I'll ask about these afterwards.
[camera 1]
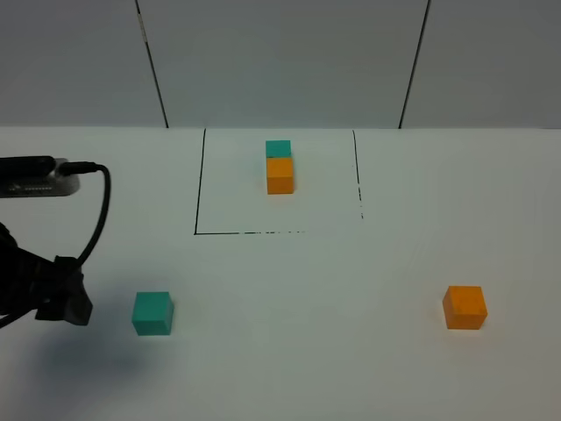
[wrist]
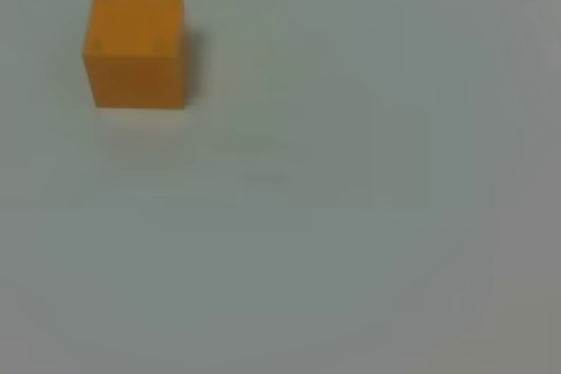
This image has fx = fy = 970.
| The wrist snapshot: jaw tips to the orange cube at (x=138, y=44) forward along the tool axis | 28.7 centimeters |
